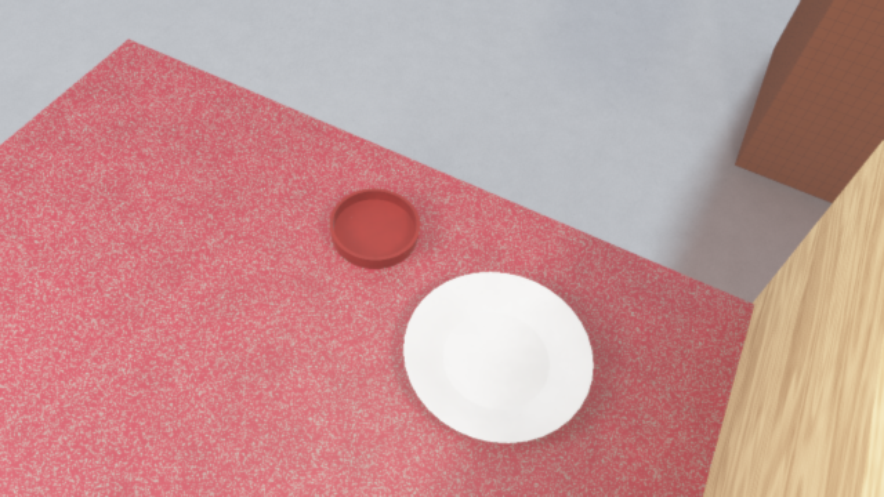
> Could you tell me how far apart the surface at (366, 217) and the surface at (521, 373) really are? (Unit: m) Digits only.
0.313
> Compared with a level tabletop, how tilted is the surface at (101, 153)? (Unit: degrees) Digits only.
0
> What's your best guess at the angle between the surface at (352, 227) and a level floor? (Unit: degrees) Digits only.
0
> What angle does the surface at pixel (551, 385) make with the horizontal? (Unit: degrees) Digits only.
18
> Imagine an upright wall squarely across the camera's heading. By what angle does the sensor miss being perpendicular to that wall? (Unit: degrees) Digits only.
36
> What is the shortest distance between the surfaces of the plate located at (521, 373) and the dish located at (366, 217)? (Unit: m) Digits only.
0.071
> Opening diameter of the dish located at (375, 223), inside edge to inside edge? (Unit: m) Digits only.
0.116
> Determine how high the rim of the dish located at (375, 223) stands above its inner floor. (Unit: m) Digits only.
0.018
